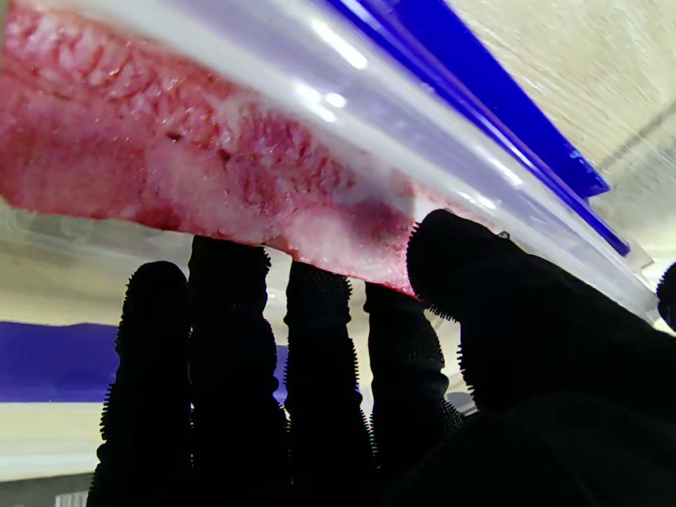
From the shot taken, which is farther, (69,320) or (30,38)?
(69,320)

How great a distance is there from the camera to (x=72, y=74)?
79mm

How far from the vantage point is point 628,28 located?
0.116 metres

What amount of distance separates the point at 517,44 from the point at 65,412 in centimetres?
31.1

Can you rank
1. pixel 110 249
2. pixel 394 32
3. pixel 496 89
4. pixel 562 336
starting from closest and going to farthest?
pixel 562 336
pixel 394 32
pixel 496 89
pixel 110 249

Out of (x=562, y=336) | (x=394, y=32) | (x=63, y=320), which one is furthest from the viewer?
(x=63, y=320)

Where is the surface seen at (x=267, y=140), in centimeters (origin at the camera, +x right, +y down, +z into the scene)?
(-1.8, -2.9, 9.9)

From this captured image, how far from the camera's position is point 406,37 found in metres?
0.103

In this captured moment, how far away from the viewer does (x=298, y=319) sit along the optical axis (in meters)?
0.120

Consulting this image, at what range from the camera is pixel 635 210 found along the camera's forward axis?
0.668ft

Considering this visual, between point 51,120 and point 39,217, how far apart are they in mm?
58

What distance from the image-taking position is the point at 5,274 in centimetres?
14.0

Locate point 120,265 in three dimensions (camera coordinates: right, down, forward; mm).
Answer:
(-84, 5, 150)

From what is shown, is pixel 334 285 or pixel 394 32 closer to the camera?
pixel 394 32

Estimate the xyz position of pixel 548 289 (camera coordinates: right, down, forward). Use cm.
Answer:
(3.6, 0.6, 6.5)

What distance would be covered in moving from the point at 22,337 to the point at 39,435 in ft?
0.494

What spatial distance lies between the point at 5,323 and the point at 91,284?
0.045 m

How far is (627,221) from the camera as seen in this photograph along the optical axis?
210 mm

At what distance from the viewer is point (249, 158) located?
0.099 m

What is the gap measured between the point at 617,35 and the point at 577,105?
0.079 ft

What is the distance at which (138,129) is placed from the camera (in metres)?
0.088

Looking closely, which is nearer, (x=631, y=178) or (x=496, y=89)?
(x=496, y=89)
